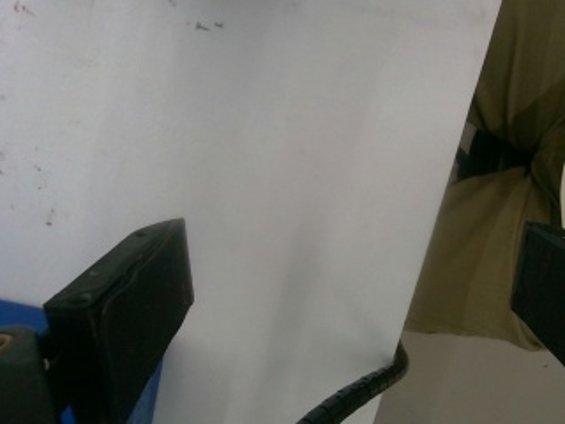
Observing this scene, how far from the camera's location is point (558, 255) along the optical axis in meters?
0.075

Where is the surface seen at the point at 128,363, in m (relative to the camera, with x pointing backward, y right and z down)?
(-0.072, -0.028, 0.027)

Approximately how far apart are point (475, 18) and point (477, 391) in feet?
3.341

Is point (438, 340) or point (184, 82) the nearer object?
point (184, 82)

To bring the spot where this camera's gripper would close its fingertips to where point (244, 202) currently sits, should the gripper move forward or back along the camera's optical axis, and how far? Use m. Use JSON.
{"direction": "forward", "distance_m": 0.118}

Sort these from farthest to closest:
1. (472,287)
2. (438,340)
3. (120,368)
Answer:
(438,340) > (472,287) > (120,368)

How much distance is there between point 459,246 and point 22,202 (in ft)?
1.104

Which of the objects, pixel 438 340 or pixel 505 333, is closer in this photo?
pixel 505 333

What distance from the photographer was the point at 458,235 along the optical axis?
348mm

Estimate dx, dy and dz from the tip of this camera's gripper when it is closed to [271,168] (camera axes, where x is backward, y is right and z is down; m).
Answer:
(-0.116, -0.025, -0.033)

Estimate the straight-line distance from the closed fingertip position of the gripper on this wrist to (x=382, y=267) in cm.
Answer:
13.1

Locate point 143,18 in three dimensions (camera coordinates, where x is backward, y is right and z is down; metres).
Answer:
(-0.221, -0.077, -0.109)

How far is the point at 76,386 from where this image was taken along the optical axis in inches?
2.61

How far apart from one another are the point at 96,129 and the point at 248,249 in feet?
0.364

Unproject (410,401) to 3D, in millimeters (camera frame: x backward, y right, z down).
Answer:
(-961, 331, 490)

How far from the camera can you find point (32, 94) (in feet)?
0.745

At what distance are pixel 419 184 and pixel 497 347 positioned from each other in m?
0.929

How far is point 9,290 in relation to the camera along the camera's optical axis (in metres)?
0.240

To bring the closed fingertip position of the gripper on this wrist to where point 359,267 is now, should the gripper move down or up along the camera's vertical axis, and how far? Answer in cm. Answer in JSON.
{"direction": "down", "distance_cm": 2.7}

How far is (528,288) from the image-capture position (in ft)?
0.279

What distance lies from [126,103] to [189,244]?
8.9cm

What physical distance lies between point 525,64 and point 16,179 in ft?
1.299

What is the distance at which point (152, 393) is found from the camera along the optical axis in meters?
0.238

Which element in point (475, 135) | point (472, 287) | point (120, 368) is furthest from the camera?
point (475, 135)

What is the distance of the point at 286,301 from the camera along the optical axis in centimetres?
23.6

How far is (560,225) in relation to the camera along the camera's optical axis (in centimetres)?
31.6

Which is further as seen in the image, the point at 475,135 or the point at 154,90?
the point at 475,135
